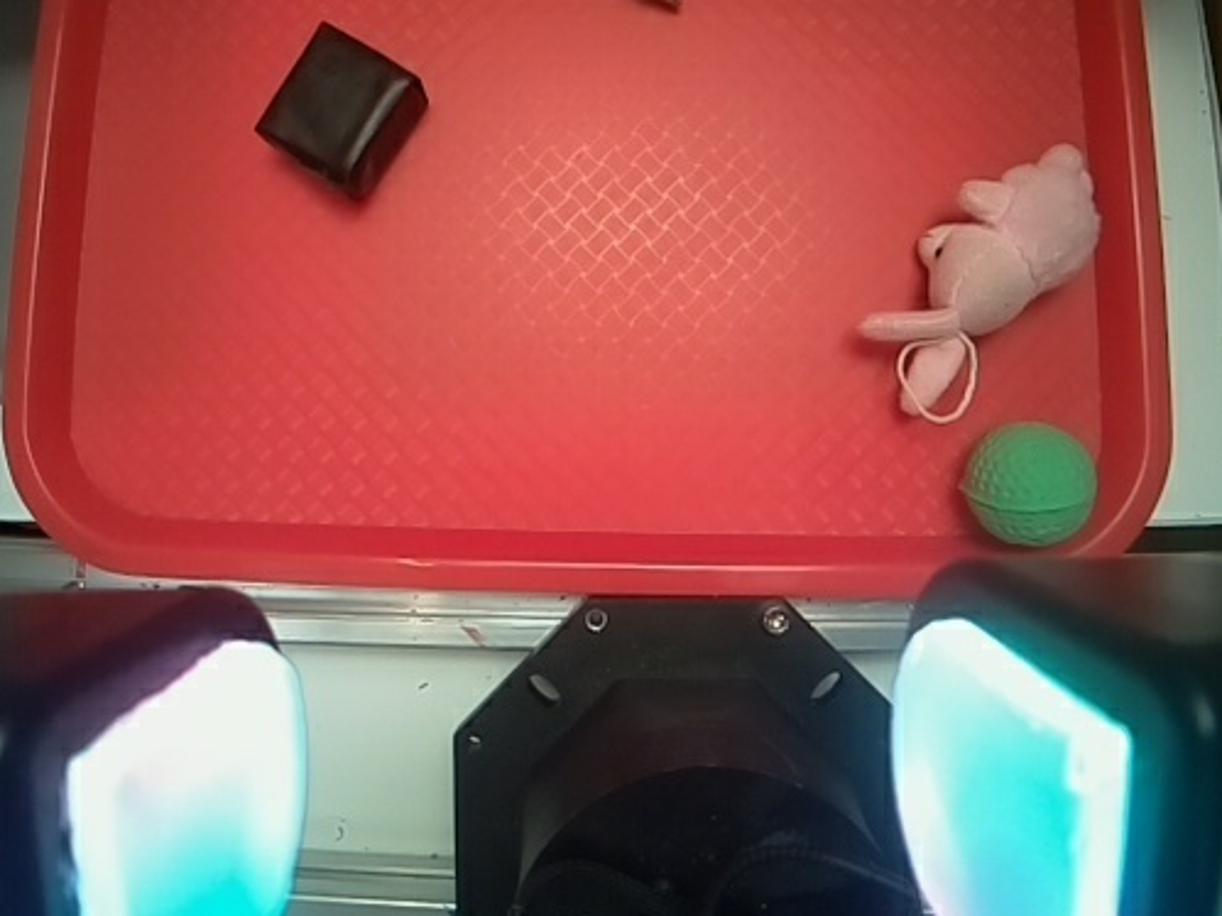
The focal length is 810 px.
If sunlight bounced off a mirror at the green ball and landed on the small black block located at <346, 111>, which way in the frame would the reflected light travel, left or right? left
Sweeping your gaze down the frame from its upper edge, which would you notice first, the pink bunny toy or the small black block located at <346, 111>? the small black block
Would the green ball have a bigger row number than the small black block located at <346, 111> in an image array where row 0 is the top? yes
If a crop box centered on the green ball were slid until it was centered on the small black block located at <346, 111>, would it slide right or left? left
